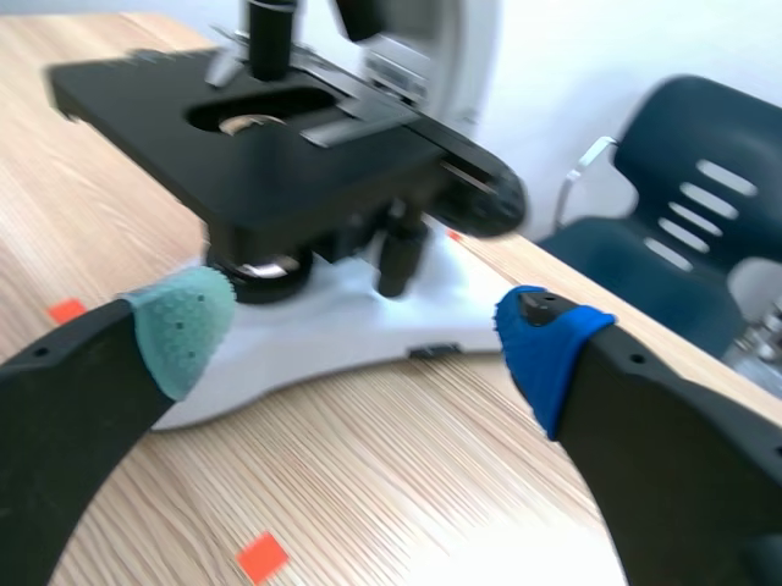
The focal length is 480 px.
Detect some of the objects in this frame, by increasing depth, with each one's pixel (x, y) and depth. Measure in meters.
1. microscope: [328, 198]; 0.178 m
2. orange tape piece: [264, 556]; 0.246 m
3. orange tape piece: [62, 313]; 0.325 m
4. dark blue chair: [703, 158]; 0.968 m

